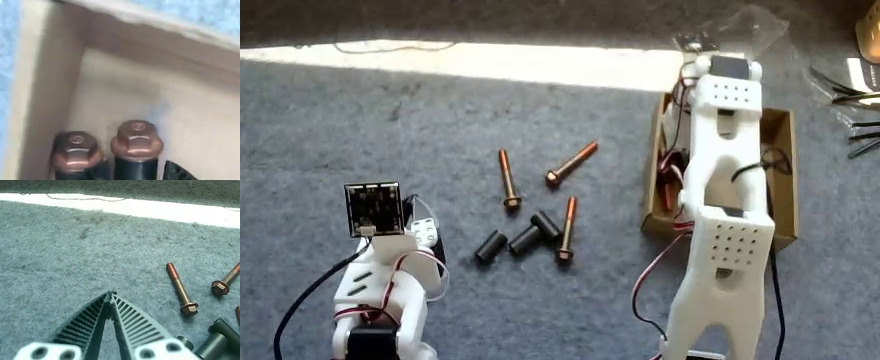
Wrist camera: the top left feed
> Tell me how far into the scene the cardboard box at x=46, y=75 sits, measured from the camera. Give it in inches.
3.0 inches
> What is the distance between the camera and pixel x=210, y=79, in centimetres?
11.8 centimetres
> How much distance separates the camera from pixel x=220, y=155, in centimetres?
12.8 centimetres
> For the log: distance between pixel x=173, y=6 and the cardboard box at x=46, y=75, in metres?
0.058 metres
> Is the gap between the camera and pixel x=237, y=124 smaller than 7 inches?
yes
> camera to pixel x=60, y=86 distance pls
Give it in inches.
3.8 inches
